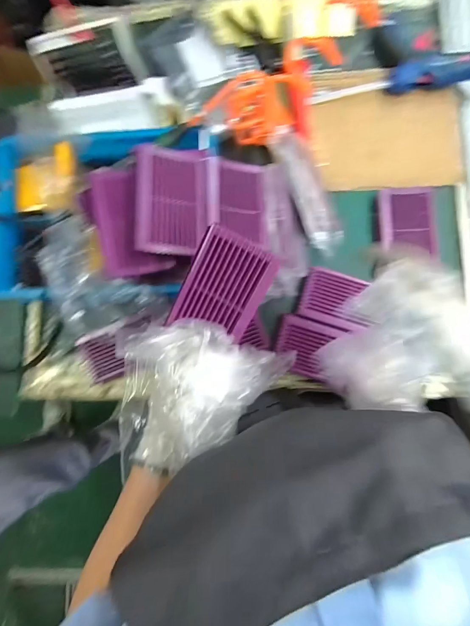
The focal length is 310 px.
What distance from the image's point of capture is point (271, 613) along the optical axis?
158 mm

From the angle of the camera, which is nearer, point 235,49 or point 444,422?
point 444,422

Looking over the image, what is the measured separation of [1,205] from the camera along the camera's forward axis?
53.4 centimetres

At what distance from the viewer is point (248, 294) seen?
35.7 cm

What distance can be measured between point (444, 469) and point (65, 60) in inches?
30.42

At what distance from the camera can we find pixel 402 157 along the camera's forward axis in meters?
0.555

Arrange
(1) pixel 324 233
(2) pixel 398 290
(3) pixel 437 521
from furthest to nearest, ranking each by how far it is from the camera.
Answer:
(1) pixel 324 233, (2) pixel 398 290, (3) pixel 437 521

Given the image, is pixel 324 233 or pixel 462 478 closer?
pixel 462 478

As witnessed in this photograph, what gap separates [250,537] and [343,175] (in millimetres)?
586

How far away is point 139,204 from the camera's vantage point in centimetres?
40.9

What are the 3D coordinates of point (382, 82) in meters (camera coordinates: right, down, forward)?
(0.259, -0.405, 0.527)

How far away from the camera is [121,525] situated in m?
0.337

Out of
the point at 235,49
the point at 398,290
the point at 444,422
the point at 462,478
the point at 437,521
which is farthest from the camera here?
the point at 235,49

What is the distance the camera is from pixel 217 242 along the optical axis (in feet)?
1.113

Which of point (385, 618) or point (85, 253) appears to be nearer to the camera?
point (385, 618)

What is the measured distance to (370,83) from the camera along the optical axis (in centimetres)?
53.1

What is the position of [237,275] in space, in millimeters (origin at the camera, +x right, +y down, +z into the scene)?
(4, -44, 352)

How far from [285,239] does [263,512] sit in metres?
0.361

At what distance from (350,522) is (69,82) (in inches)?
31.35

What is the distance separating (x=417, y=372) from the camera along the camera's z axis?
0.887ft

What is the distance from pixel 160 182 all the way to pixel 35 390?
433 millimetres

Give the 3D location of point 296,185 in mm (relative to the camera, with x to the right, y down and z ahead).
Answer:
(95, -197, 468)
